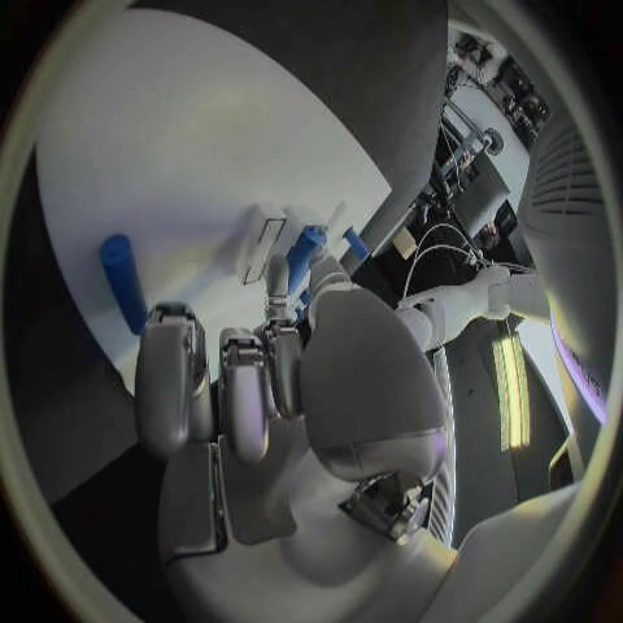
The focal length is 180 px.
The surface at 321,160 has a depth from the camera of 11.0 cm.
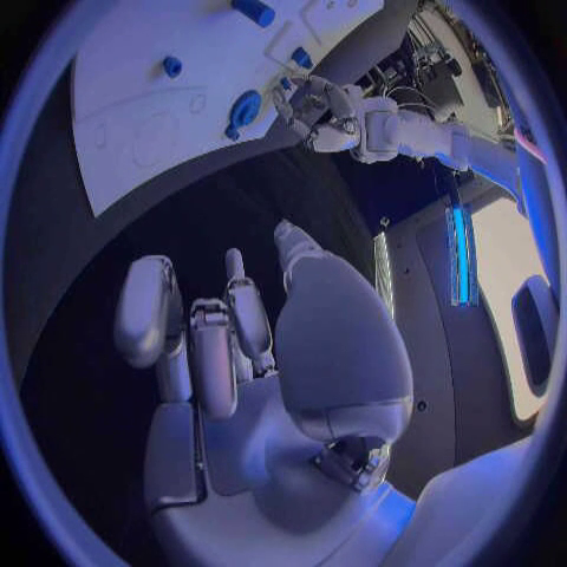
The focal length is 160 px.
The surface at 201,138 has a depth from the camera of 18.9 cm.
